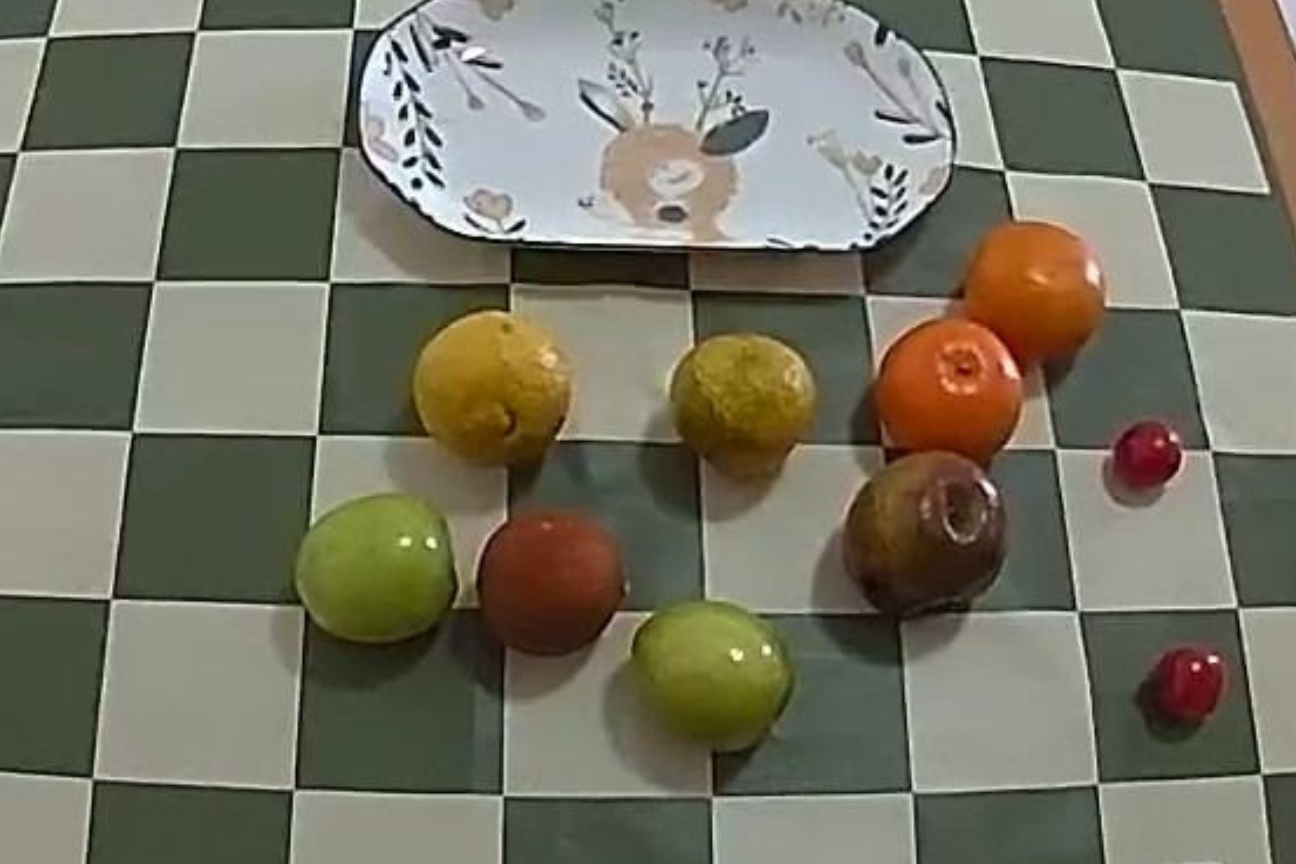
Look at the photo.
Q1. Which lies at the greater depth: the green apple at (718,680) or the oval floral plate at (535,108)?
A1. the oval floral plate

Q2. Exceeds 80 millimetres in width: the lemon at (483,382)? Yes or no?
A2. no

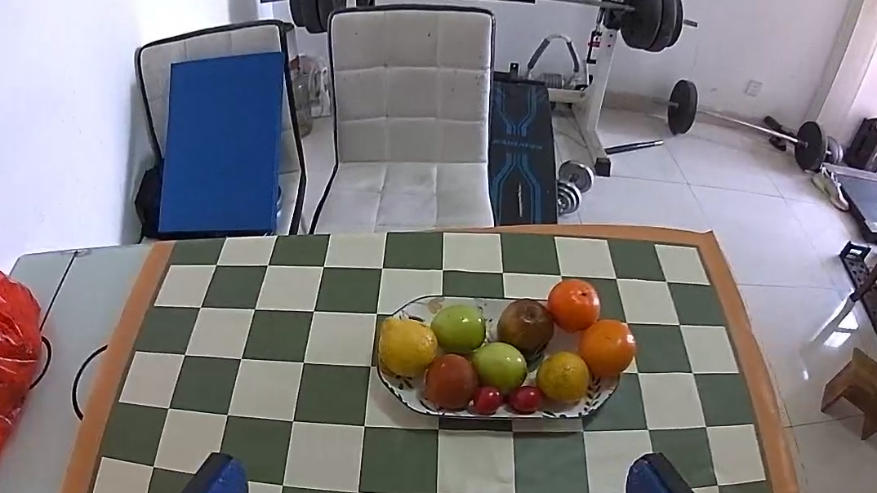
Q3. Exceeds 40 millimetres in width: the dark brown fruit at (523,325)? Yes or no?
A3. yes

